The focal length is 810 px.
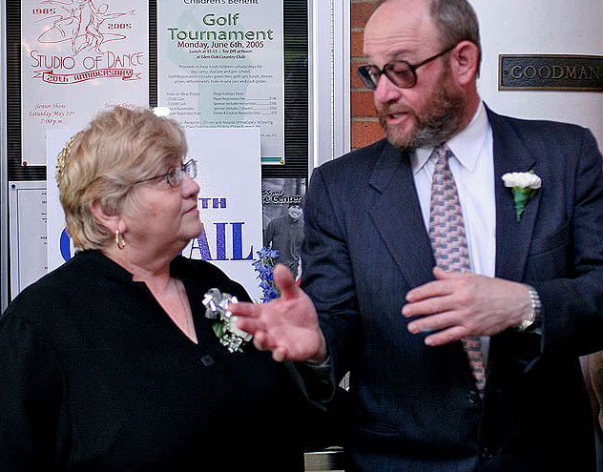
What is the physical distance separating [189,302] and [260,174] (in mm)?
1086

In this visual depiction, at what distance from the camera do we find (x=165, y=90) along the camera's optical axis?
10.6 feet

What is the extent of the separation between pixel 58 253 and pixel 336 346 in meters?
1.62

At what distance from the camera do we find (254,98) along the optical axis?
325 cm

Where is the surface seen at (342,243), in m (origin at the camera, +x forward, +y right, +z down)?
(2.14, 0.11, 0.02)

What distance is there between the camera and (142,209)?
217cm

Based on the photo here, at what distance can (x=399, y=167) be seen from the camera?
2.14 metres

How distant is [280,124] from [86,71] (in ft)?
2.61

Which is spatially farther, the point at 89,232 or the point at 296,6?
the point at 296,6

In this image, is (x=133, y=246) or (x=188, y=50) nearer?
(x=133, y=246)

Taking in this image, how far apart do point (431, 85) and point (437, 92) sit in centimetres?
2

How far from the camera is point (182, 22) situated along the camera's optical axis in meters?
3.23

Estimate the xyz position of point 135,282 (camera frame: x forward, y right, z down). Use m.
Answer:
(2.15, -0.44, 0.12)

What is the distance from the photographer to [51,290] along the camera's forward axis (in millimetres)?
2088

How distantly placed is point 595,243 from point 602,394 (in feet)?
2.83

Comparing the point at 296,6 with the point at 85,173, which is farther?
the point at 296,6

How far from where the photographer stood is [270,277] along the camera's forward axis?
3093mm

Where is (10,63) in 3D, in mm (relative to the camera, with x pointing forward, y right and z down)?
(3225, -1152, -685)

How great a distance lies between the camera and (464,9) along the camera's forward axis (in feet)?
6.93

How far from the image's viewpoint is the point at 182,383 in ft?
6.74

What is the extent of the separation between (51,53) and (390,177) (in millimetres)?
1738
